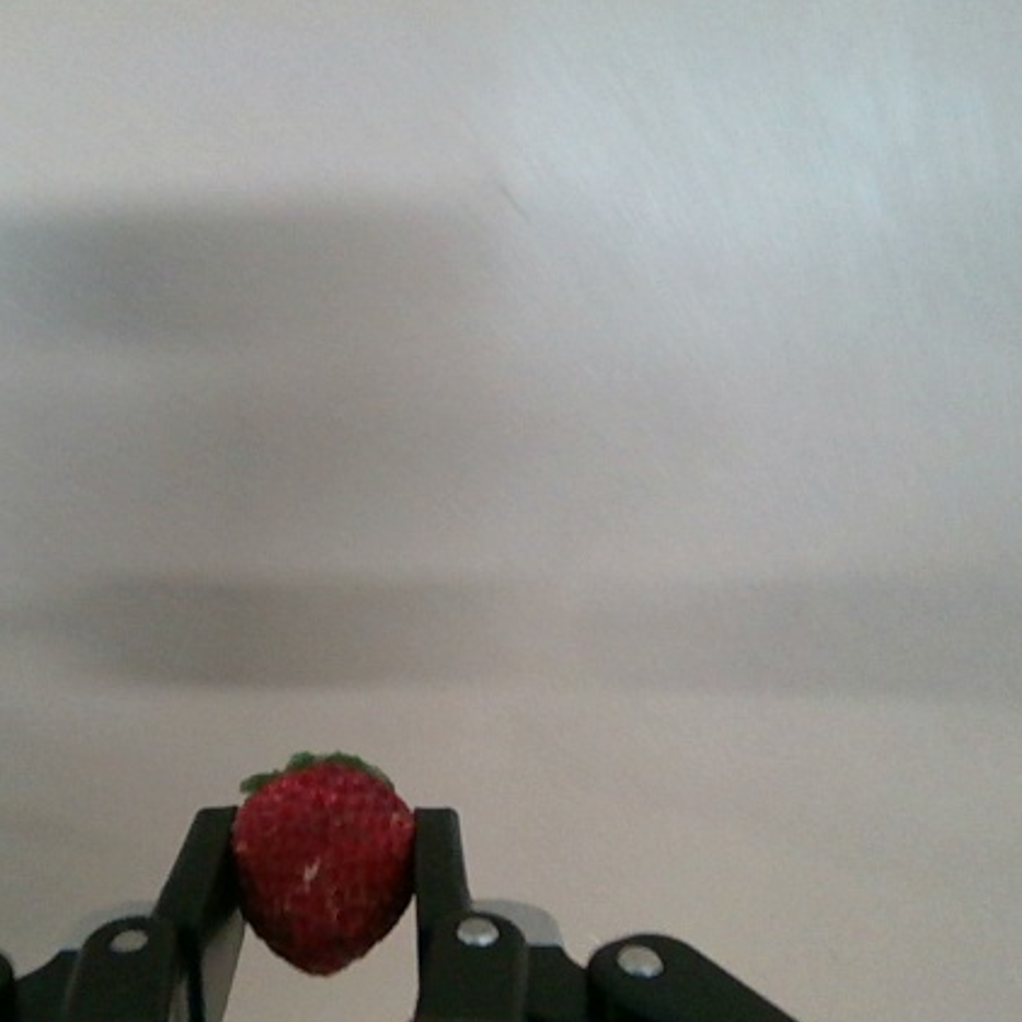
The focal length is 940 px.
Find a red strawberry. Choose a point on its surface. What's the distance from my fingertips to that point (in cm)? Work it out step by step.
Where the fingertips would meet: at (327, 858), depth ≈ 16.4 cm
Red strawberry: at (323, 860), depth ≈ 14.2 cm
Forward = object depth - fingertip depth = 14.2 - 16.4 = -2.2 cm
Right of the fingertips ≈ 0.1 cm
Down from the fingertips ≈ -0.7 cm
Distance = √(forward² + right² + down²) = √((-2.2)² + 0.1² + (-0.7)²) = 2.3 cm
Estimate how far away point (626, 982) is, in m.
0.105
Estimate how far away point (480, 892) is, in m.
0.279
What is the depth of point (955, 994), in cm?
27.6
